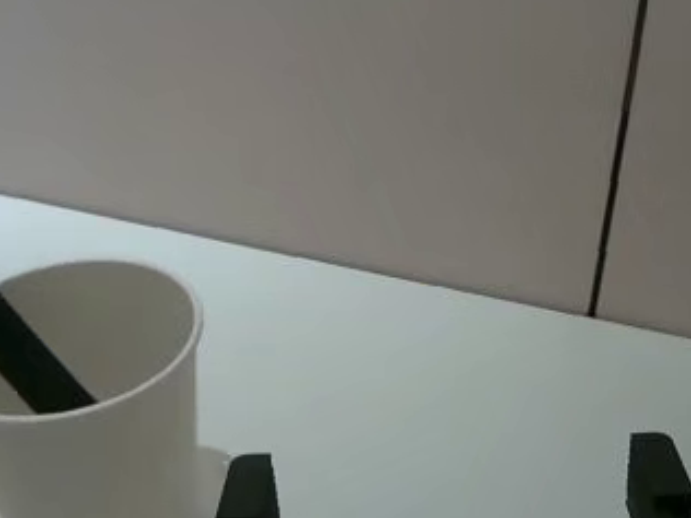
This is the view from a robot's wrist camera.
1. camera to pixel <278, 237> distance pls
Answer in millimeters. Leave out the unit.
548
2. how far is it pixel <278, 237> to pixel <353, 165>
Answer in millimeters. Leave out the unit.
78
3. From the camera, how far is pixel <375, 414> (millimeters)? Leave out the unit.
438
4. distance pixel <462, 178> and pixel <648, 250>
Answer in millimeters. Leave out the unit.
110
5. How far off is pixel <375, 414> from pixel <558, 462> (millimeters)? Leave out the unit.
94
6. Tell me the distance between the camera and pixel <353, 165>. Answer in millimeters. Leave out the unit.
500
7. closest to cam between pixel <462, 178> and pixel <558, 462>?
pixel <558, 462>
8. does the camera sit more than 300 mm from pixel <641, 416>
yes
